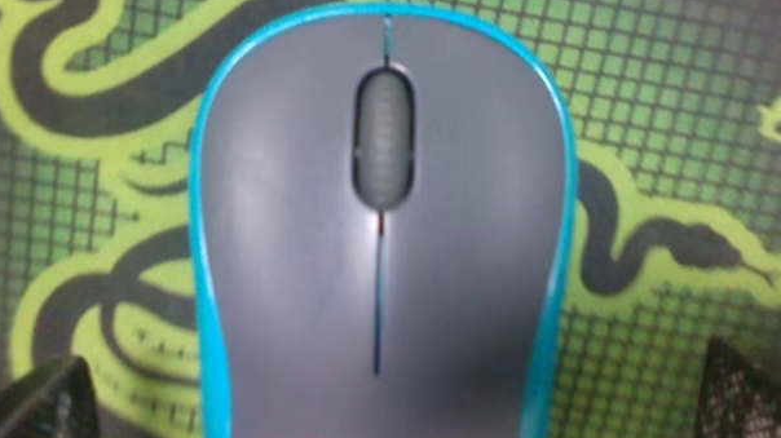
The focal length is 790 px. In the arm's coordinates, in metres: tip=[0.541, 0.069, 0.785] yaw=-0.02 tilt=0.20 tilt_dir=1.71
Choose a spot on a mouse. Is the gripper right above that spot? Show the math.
Mouse: at (383, 180)
Where the gripper would land: (386, 377)
Gap right in the picture ≈ -0.001 m
Gap up in the picture ≈ 0.033 m
Picture right, in the arm's axes = (cos(yaw), sin(yaw)) = (cos(-0.02), sin(-0.02)) = (1.000, -0.020)
Picture up, in the arm's axes = (-sin(yaw), cos(yaw)) = (0.020, 1.000)
Move = gap right · picture right + gap up · picture up = -0.001 · (1.000, -0.020) + 0.033 · (0.020, 1.000) = (0.000, 0.033) m
Target = tip + move = (0.541, 0.069) + (0.000, 0.033) = (0.541, 0.102) m
Distance to move = √(0.000² + 0.033²) = 0.033 m
Lined up (within 0.02 m)? 0.033 ≥ 0.02, so no
